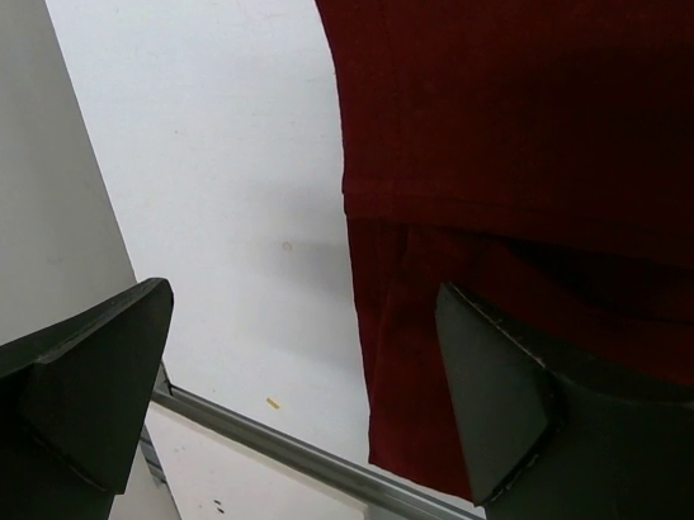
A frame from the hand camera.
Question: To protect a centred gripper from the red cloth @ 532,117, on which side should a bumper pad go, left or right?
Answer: Right.

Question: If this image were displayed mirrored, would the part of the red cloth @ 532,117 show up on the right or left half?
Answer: Left.

